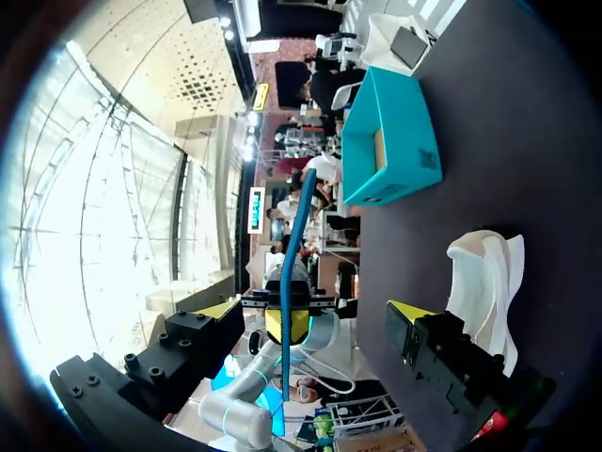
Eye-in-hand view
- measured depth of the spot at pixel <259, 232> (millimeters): 7079
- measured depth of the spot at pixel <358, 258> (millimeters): 2591
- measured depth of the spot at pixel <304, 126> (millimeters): 4642
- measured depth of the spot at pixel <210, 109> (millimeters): 4747
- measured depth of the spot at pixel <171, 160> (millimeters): 4657
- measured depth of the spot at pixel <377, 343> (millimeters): 631
